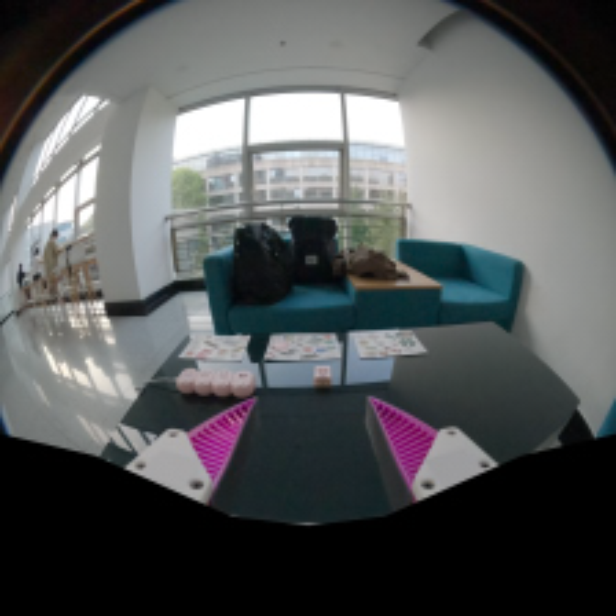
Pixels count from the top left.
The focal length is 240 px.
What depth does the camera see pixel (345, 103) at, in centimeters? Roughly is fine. It's about 235 centimeters away.
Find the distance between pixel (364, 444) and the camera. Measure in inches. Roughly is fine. 15 inches or so.
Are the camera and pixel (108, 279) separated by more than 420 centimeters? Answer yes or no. No
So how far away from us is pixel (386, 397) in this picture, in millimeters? It's 489 millimeters away.
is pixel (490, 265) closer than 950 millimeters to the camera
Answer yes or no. No
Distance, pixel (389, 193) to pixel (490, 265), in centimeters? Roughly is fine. roughly 201 centimeters
